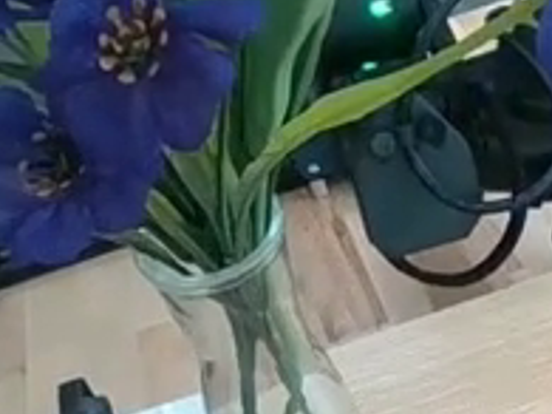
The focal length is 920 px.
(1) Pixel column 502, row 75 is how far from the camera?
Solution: around 50.7 cm
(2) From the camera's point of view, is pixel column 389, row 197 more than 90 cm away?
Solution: no
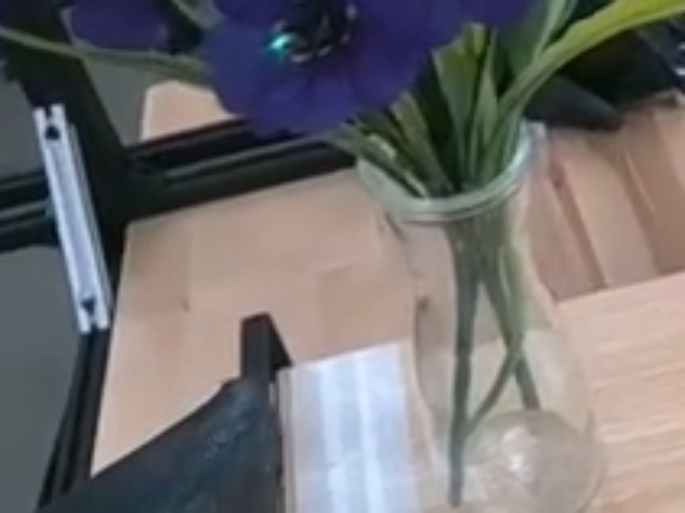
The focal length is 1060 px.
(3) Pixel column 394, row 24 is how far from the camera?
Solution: around 14.7 cm
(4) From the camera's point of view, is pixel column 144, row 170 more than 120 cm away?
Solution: no
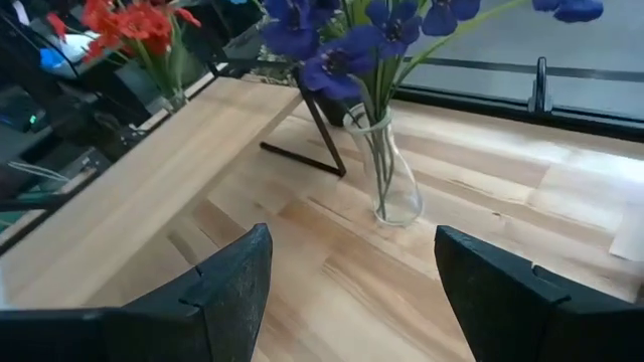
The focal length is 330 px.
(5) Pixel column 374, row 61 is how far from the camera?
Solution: around 23.9 cm
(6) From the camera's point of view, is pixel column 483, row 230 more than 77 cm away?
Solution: no
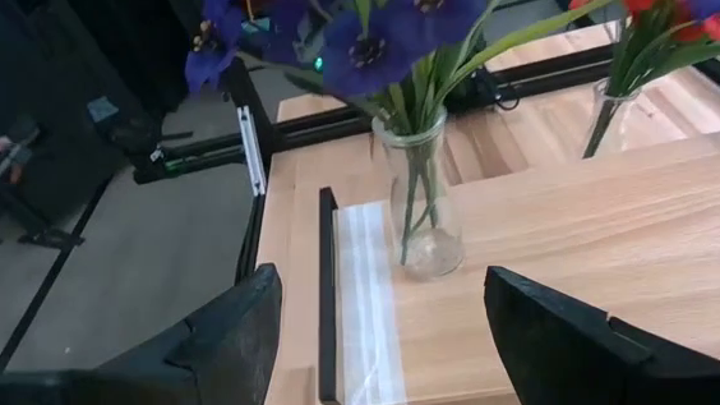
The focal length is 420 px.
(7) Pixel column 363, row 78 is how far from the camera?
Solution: around 15.0 cm
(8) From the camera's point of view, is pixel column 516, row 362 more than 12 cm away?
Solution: no
